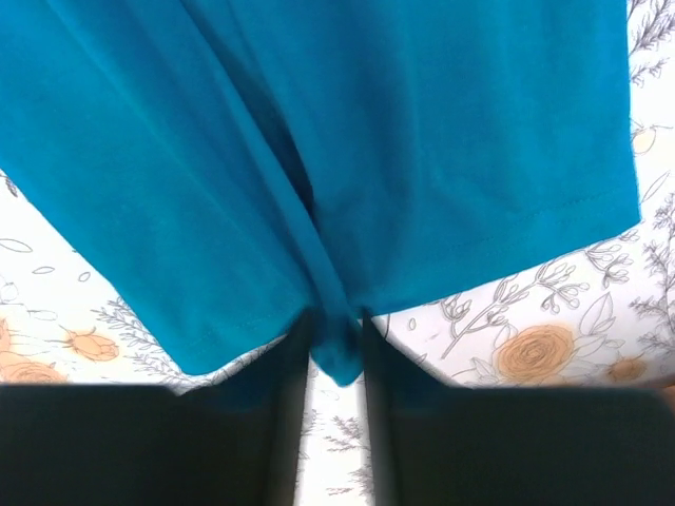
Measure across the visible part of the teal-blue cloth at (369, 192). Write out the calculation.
True size ≈ 21.7 cm
Opposite edges: (24, 192), (636, 192)
Size in pixels = 636 − 24 = 612 px
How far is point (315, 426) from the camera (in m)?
0.226
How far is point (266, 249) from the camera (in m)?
0.146
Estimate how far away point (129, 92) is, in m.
0.119
